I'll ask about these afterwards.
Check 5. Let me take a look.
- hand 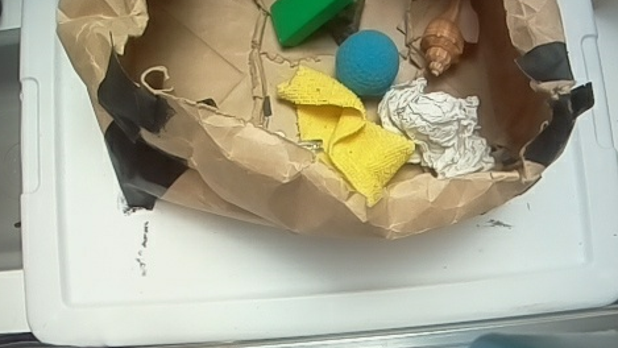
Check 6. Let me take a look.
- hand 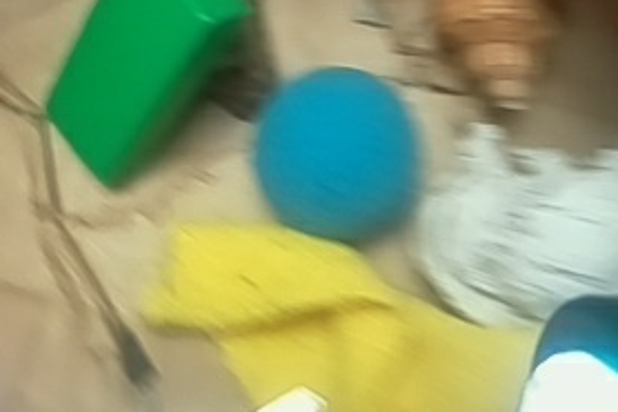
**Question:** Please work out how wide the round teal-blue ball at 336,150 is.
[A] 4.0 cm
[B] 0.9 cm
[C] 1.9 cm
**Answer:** A

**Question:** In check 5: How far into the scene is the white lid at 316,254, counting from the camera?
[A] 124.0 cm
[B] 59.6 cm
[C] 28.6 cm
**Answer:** C

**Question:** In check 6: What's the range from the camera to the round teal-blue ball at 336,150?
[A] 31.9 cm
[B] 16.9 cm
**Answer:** B

